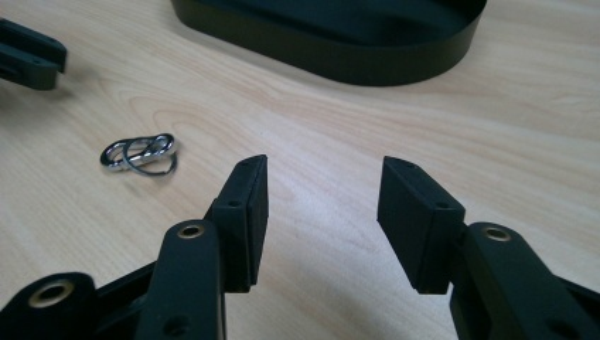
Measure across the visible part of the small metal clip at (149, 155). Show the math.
True size ≈ 4.4 cm
Endpoints: (101, 163), (175, 152)
Size in the image = √((175 − 101)² + (163 − 152)²) = 75 px
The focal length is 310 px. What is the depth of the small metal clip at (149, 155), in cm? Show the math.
Distance from the camera = focal length × true size / size in the image = 310 × 4.4 / 75 = 18.2 cm
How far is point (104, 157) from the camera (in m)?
0.187
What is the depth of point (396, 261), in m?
0.139
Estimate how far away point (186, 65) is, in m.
0.249
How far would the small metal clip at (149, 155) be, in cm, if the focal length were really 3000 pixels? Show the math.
Distance from the camera = focal length × true size / size in the image = 3000 × 4.4 / 75 = 176.0 cm
